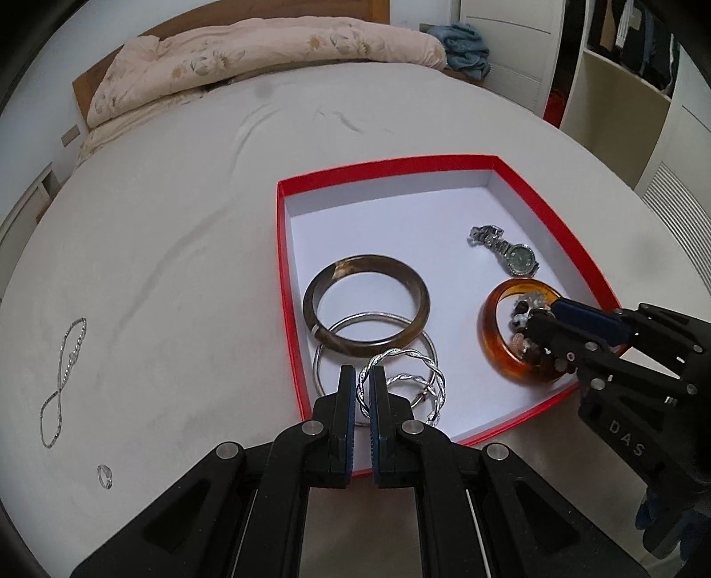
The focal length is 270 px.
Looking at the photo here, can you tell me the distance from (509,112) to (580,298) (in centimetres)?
58.9

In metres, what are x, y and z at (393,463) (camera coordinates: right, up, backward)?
(0.009, -0.046, -0.069)

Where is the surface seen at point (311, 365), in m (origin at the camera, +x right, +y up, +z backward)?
(-0.029, -0.035, -0.151)

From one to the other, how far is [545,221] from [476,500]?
209 mm

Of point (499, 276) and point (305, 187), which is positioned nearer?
point (499, 276)

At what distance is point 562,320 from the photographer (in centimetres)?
14.0

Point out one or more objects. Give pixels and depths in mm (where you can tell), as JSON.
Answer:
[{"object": "folded duvet", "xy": [267, 58]}, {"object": "thin silver chain", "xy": [62, 378]}, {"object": "watch", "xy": [516, 254], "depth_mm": 183}, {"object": "plain silver bangle", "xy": [382, 318]}, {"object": "small ring", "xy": [105, 476]}, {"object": "amber bangle", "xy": [493, 338]}]

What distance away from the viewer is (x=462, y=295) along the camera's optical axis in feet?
0.58

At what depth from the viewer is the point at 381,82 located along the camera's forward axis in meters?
0.55

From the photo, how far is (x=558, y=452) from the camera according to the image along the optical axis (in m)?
0.12

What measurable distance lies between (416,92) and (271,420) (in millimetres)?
691

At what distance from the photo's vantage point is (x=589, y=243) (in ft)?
0.70

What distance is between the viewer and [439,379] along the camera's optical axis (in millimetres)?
144

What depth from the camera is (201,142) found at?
369 mm

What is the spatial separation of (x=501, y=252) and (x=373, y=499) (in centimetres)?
18.9

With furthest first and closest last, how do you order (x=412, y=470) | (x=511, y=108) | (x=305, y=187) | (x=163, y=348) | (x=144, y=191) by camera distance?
1. (x=511, y=108)
2. (x=144, y=191)
3. (x=305, y=187)
4. (x=163, y=348)
5. (x=412, y=470)

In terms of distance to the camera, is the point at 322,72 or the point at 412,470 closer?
the point at 412,470

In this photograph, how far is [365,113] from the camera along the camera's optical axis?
1.268 feet
